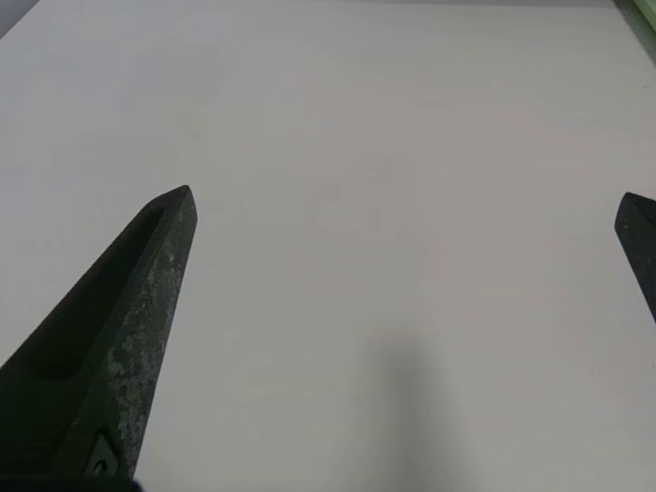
**Looking at this photo, what's the depth of the surface at (128,11) (cm)?**
39.9 centimetres

**Determine whether the surface at (174,39) is located at a distance greater than 90 centimetres from the camera. Answer yes or no.**
no

**Order the surface at (283,228) and the surface at (611,44) by distance to the camera: which is closest?**
the surface at (283,228)

**Okay, the surface at (550,456) versus the surface at (144,25): which one's closer to the camera?**
the surface at (550,456)

**Estimate how far from the lens the surface at (176,145) is. Use cm.**
28.7 centimetres

